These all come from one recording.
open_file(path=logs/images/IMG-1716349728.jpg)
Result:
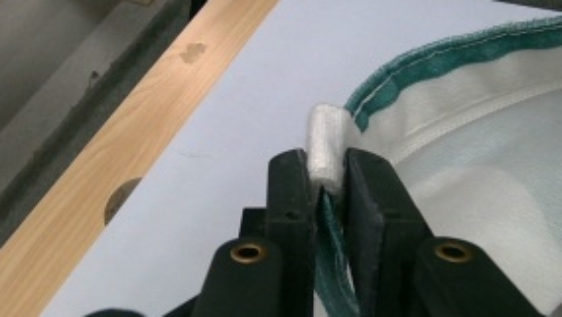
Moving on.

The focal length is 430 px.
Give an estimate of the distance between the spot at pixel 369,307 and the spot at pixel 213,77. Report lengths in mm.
319 mm.
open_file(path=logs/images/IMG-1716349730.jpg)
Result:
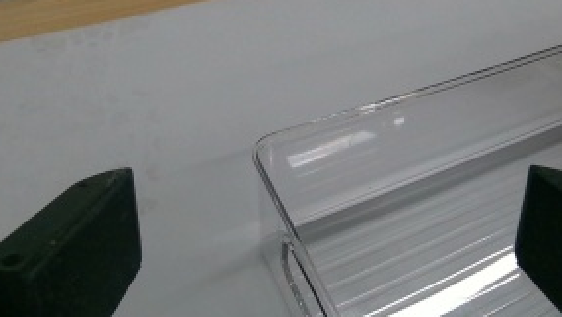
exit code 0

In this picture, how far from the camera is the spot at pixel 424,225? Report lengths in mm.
232 mm.
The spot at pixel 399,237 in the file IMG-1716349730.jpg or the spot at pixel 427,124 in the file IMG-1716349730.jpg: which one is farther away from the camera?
The spot at pixel 427,124 in the file IMG-1716349730.jpg.
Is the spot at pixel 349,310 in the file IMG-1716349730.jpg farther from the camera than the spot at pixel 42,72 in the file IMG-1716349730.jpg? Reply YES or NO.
NO.
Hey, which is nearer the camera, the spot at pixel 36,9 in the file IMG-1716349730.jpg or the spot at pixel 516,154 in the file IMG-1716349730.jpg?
The spot at pixel 516,154 in the file IMG-1716349730.jpg.
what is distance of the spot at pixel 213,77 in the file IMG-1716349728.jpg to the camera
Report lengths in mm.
374 mm.
